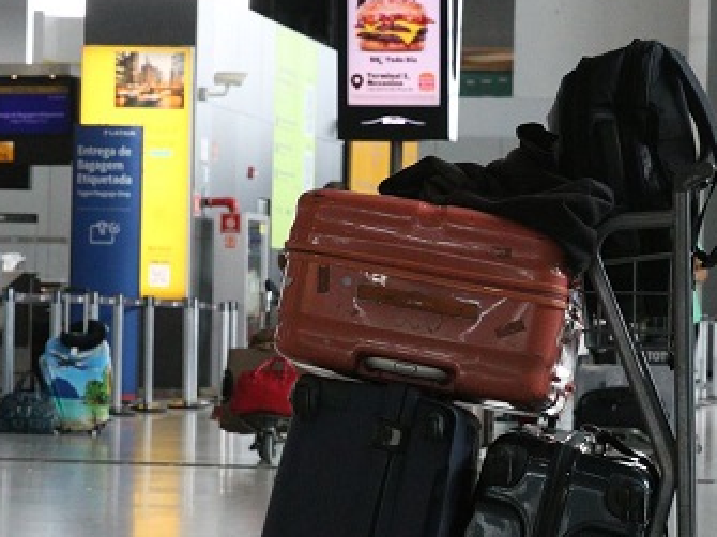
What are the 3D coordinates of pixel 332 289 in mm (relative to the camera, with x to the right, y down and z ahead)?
(-45, 38, 4001)

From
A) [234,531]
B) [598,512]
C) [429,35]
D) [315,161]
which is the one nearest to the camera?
[598,512]

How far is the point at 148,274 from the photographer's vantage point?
2299 cm

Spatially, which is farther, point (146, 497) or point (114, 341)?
point (114, 341)

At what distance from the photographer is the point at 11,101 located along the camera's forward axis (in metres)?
24.6

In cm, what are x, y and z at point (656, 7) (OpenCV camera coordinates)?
(445, -391, 3378)

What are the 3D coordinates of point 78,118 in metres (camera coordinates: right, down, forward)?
(-3.01, -1.61, 24.39)

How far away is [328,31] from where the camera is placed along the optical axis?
29738 millimetres

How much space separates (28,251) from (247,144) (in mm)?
3412

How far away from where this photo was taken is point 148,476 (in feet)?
38.0

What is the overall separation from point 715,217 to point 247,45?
6.17 meters

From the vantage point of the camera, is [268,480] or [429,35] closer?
[268,480]

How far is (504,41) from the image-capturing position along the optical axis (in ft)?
143

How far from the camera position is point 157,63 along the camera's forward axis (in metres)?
23.1

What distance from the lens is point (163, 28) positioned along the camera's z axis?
23.0m

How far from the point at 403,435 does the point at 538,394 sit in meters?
0.25

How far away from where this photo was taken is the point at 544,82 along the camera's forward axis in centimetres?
3420

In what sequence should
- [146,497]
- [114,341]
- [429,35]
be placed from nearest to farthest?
1. [146,497]
2. [429,35]
3. [114,341]

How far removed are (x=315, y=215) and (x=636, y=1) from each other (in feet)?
100

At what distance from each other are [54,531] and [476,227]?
4910mm

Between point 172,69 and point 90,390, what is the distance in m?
8.30

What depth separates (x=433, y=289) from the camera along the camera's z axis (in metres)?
3.94

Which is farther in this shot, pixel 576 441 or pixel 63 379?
pixel 63 379
